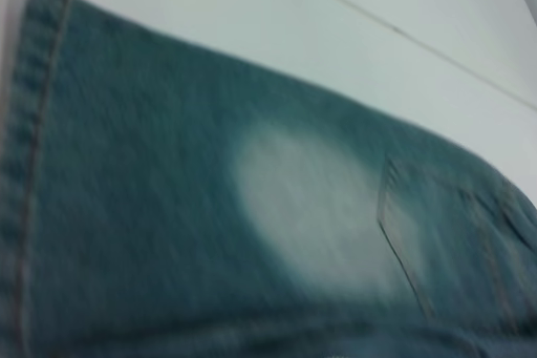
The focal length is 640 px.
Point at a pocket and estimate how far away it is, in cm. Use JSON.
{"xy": [441, 231], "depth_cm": 43.2}
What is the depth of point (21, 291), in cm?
21.1
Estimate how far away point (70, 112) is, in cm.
26.1
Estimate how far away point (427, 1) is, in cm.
65.6
